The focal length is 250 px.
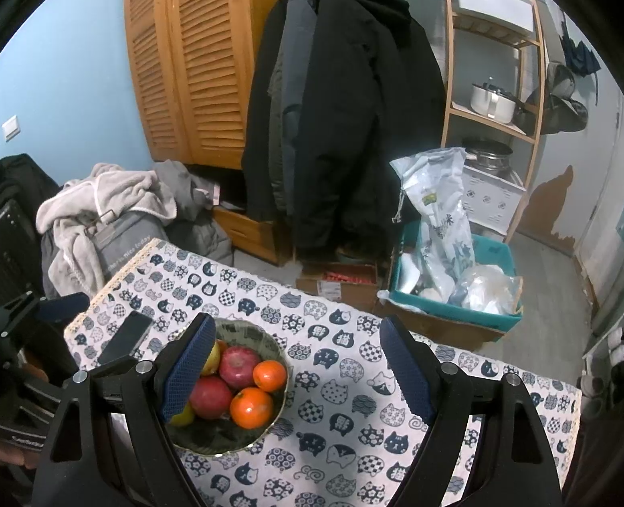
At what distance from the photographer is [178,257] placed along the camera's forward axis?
56.1 cm

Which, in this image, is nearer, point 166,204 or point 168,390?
point 168,390

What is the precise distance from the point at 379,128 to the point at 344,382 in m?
0.507

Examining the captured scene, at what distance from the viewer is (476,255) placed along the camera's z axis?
0.619 meters

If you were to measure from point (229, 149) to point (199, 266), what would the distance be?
440 mm

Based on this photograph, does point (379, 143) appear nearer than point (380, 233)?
Yes

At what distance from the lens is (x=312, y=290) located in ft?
2.577

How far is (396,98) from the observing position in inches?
17.32

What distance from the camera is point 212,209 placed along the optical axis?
1.010 metres

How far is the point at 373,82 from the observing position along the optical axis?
0.433 m

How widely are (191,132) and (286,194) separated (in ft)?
1.709

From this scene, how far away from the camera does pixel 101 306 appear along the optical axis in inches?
17.23

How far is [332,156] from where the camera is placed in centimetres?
50.0

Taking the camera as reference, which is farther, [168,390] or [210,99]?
[210,99]

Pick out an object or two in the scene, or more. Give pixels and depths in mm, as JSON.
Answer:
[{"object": "black phone", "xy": [126, 338], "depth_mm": 393}, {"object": "bowl", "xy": [225, 439], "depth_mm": 283}]

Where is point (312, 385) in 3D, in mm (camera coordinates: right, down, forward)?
(2, 200, 338)

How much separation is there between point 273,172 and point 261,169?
0.045 meters

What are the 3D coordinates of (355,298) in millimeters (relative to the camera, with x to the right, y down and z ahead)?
(139, 144, 776)
